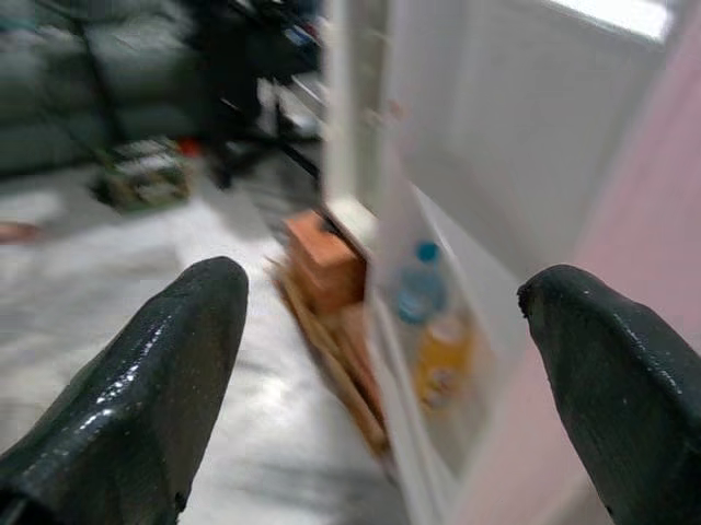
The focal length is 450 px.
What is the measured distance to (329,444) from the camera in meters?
0.85

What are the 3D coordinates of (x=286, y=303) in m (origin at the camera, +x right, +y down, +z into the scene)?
(-0.158, 0.118, 1.106)

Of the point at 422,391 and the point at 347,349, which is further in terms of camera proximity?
the point at 347,349

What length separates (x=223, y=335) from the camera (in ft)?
0.28

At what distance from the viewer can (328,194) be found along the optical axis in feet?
3.33

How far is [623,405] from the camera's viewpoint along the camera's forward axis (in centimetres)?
6.9

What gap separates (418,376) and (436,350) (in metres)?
0.05

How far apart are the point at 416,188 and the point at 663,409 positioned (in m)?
0.40

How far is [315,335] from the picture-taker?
0.96 m

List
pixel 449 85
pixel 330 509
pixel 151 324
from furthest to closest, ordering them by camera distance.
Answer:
pixel 330 509
pixel 449 85
pixel 151 324

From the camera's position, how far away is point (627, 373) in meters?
0.07

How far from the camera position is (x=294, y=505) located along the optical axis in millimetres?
775

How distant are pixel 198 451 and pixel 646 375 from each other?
0.07 metres

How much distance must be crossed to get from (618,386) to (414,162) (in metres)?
0.43

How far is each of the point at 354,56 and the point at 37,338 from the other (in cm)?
93.9

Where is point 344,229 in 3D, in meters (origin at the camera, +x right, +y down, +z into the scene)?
(-0.012, -0.060, 0.979)

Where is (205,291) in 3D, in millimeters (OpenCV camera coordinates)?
(-26, 6, 80)

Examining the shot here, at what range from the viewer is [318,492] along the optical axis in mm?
791

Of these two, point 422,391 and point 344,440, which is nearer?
point 422,391

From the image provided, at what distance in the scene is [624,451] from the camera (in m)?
0.07

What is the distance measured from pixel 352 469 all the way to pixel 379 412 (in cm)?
12.0

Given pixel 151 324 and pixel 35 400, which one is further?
pixel 35 400

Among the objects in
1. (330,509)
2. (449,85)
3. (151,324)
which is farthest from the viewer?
(330,509)
